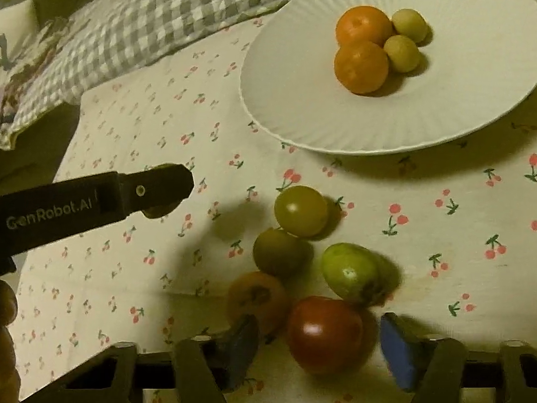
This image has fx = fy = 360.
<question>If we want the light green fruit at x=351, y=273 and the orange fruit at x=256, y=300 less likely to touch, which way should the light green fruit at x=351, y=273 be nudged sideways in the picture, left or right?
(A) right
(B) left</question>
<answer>A</answer>
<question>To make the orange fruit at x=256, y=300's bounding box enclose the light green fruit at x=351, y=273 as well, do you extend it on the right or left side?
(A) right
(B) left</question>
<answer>A</answer>
